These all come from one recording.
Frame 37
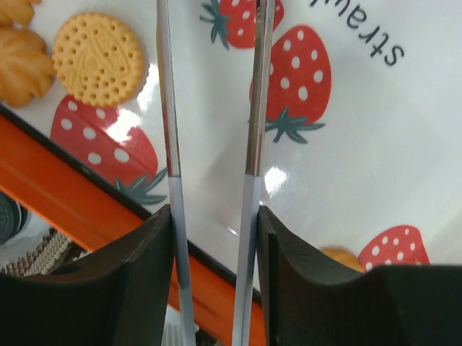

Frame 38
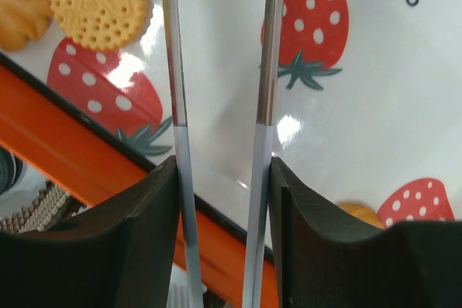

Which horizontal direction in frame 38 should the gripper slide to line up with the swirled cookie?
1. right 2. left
2. left
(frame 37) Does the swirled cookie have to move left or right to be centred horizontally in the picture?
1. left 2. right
2. right
